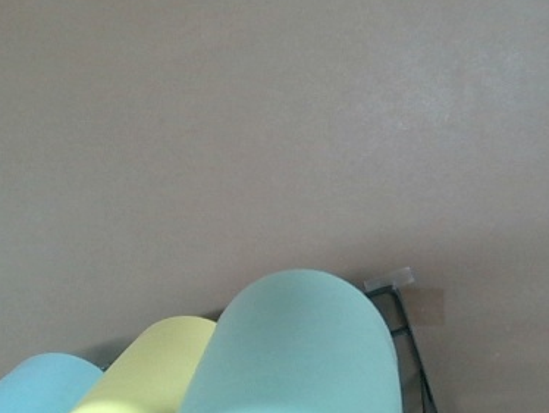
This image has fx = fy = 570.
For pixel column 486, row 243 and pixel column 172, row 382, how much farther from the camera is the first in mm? Pixel column 486, row 243 is more remote from the camera than pixel column 172, row 382 by 115 millimetres.
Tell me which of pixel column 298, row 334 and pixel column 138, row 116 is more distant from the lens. Comparing pixel column 138, row 116 and pixel column 298, row 334, the more distant object is pixel column 138, row 116.
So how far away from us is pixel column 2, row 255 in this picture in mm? Relative to the camera, pixel column 2, row 255 sits at a depth of 408 millimetres.
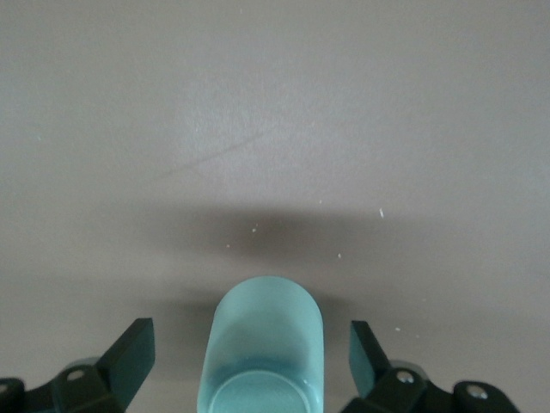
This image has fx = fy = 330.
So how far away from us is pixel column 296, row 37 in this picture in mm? Relative to the camera, pixel column 296, row 37 sits at a depth of 209 millimetres.
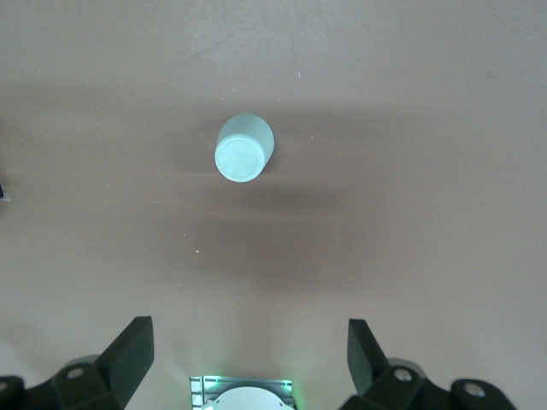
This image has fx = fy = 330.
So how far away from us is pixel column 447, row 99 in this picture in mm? Relative to the camera, pixel column 447, row 99 sits at a depth of 421 millimetres.
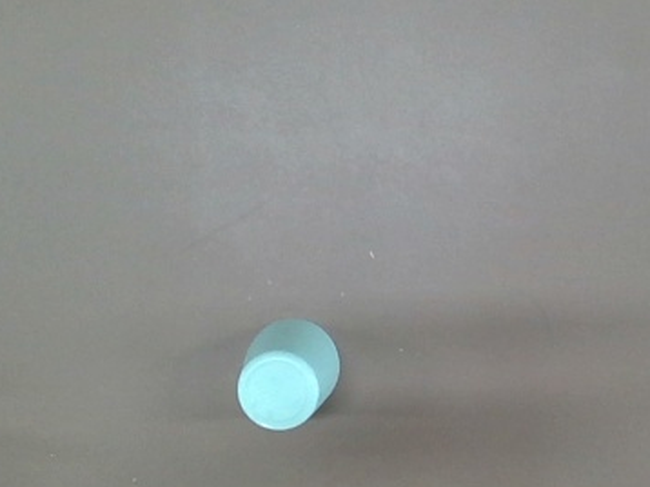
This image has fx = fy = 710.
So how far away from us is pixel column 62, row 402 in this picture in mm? Relative to the camera, pixel column 62, row 402 sits at a depth of 586 millimetres.
